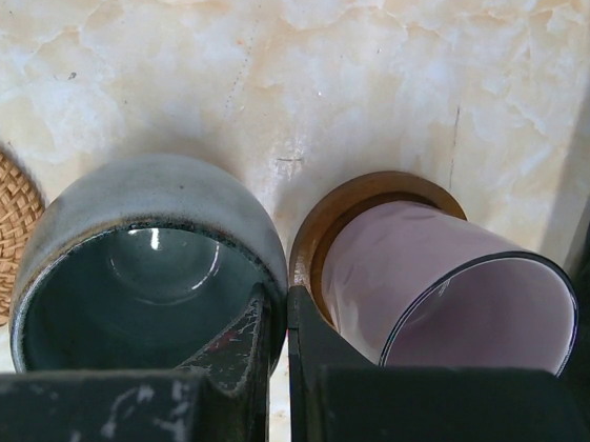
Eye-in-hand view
Operator: Does reaching the brown coaster at pixel x=1, y=207 mean moving the hand left or right?
Robot: Left
Operator: Quick one: is the pale purple cup at pixel x=426, y=289 leftward of the tool tip?
Robot: Nope
Operator: What distance along the pointing axis separates the jaws from the brown coaster at pixel x=1, y=207?
Robot: Approx. 47 mm
